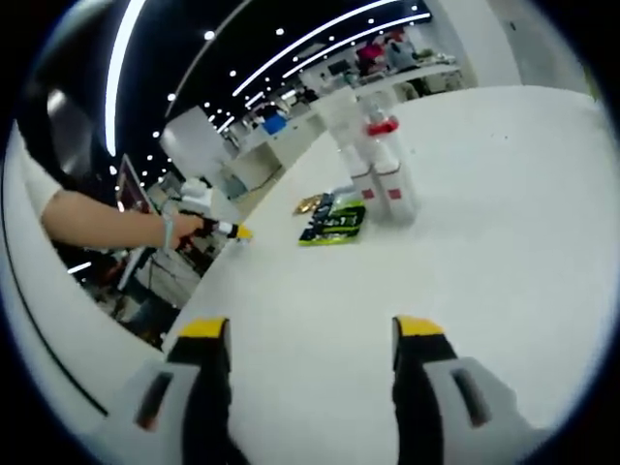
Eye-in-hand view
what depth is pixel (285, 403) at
approx. 15.3 centimeters
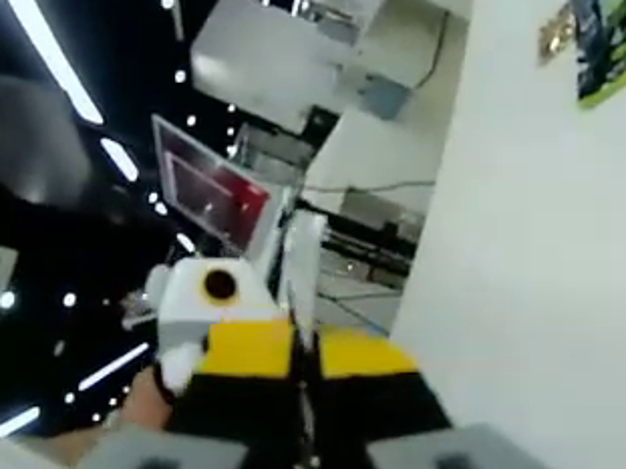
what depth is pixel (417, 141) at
approx. 208.9 centimeters
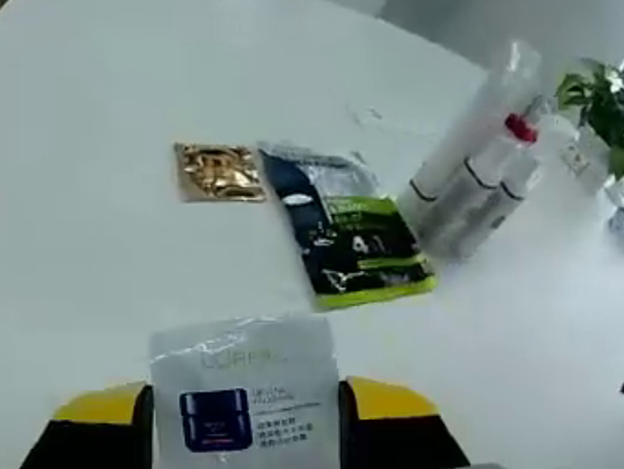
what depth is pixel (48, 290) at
approx. 16.6 centimeters
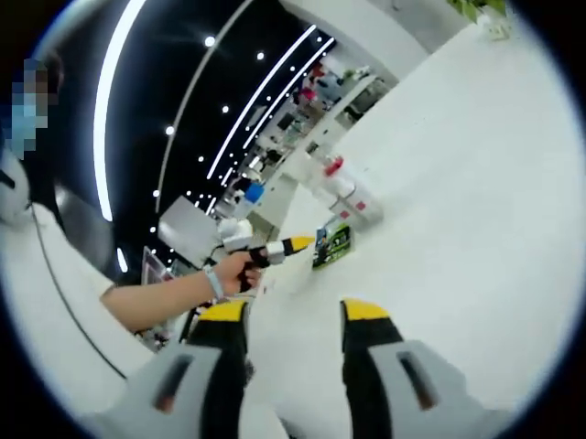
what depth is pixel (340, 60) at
approx. 425.4 centimeters
